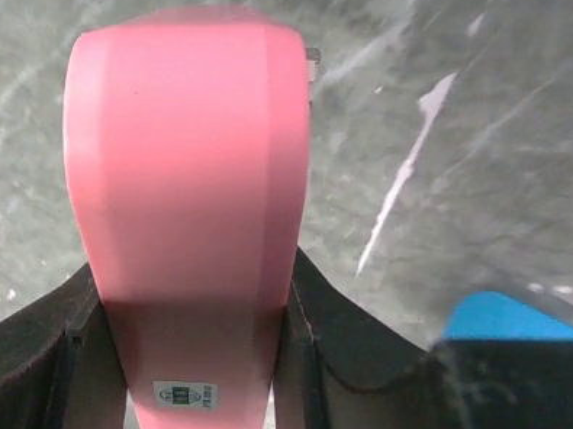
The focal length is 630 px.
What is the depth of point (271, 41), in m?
0.087
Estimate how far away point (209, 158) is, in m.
0.083
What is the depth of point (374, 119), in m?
0.300
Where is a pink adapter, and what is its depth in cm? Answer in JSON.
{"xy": [187, 80], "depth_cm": 8.4}
